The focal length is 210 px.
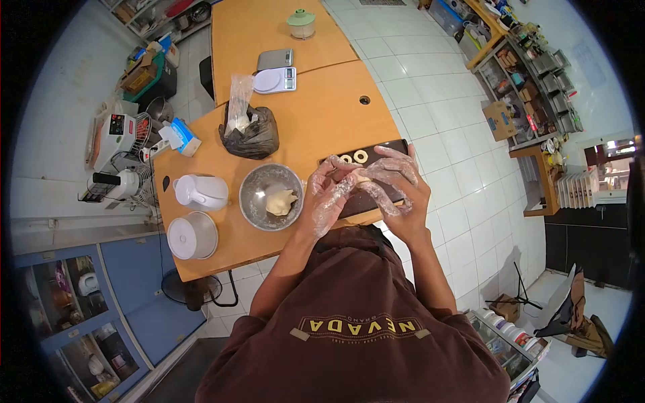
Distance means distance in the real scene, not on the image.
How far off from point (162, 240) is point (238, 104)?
1038mm

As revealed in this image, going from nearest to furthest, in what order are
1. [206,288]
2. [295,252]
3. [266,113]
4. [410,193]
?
[410,193]
[295,252]
[266,113]
[206,288]

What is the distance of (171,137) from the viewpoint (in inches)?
27.08

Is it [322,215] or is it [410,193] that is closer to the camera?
[410,193]

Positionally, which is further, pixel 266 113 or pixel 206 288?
pixel 206 288

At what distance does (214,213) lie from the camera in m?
0.799

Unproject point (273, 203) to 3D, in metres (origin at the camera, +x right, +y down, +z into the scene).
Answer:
(-0.196, -0.022, 0.746)

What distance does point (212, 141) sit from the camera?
79.7 cm

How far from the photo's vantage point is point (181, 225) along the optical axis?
65.8 cm

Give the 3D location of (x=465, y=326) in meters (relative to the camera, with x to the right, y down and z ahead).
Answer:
(0.247, 0.208, 0.261)

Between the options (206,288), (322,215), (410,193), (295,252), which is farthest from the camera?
(206,288)

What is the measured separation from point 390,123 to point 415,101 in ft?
3.406

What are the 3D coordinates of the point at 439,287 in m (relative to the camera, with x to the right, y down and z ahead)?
(0.209, 0.146, 0.324)

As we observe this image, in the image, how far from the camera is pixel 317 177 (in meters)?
0.316

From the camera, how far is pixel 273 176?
30.49 inches

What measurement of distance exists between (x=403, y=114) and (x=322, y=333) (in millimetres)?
1694

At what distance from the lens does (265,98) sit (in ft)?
2.563

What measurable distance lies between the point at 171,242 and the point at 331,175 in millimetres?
737

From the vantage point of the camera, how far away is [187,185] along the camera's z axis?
58.6cm

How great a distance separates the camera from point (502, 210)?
142.4cm

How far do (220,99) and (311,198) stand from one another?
0.840 meters

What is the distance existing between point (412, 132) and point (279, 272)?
155.4cm
